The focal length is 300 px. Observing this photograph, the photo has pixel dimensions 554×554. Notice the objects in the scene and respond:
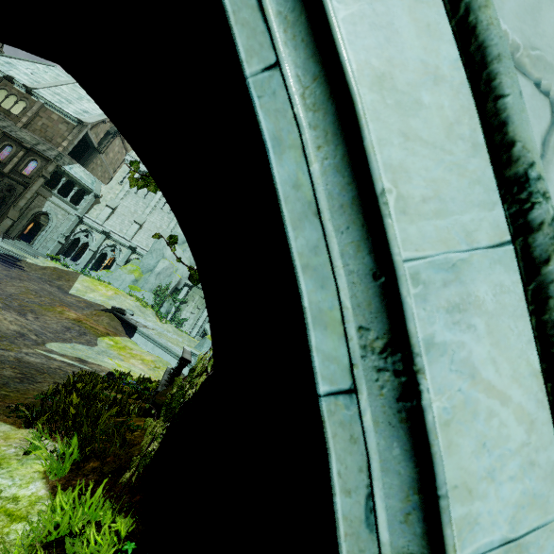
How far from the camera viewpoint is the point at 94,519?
3.37 m

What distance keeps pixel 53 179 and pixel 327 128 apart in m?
57.5

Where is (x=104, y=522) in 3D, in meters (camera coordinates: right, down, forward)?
(-1.90, 2.71, 3.32)

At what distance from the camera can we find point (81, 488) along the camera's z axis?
372 centimetres

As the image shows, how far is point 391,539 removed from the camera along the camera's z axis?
536 millimetres

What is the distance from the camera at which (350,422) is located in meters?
0.57

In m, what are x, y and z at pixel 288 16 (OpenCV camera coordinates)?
(0.02, -0.52, 0.61)

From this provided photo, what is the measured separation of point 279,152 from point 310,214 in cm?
14

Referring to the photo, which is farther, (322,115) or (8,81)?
(8,81)

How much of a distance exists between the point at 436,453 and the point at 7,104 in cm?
5584

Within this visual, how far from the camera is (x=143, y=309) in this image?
30242 millimetres

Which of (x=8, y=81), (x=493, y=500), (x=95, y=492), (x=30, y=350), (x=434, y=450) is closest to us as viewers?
(x=434, y=450)

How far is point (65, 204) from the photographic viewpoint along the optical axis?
110 feet

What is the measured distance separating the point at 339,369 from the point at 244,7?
76 centimetres

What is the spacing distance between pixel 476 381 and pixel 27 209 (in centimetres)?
4017

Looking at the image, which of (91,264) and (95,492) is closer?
(95,492)

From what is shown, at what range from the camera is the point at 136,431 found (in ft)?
16.3

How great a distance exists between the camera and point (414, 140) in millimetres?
574

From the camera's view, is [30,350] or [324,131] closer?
[324,131]

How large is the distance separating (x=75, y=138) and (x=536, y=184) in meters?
42.6

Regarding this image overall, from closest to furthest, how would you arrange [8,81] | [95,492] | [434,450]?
[434,450]
[95,492]
[8,81]

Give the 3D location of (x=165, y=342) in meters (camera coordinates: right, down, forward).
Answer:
(-6.83, 4.03, 18.68)

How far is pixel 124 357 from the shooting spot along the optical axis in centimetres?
1461
